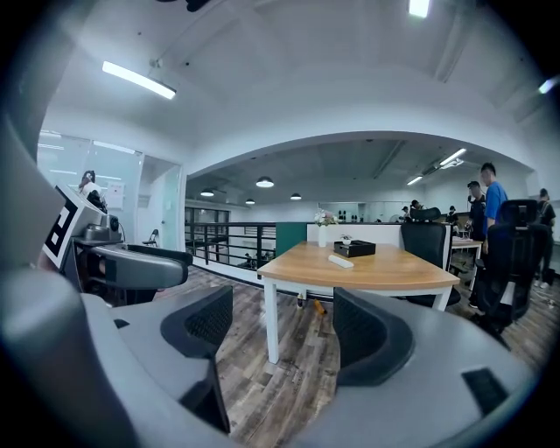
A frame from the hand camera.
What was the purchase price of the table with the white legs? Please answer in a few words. The photo cannot tell.
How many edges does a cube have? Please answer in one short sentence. A cube has twelve edges.
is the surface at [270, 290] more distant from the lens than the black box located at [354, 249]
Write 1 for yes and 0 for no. 0
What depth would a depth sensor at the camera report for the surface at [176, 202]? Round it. About 248 cm.
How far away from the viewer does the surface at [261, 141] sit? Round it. About 188 cm.
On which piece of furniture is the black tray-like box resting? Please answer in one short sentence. The black tray-like box is resting on the wooden-topped table.
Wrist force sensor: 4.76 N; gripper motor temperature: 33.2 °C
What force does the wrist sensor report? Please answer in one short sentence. The wrist sensor reports a force of 4.76 N.
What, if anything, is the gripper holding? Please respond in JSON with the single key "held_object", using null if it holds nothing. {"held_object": null}
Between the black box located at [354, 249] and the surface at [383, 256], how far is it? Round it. About 23 cm.
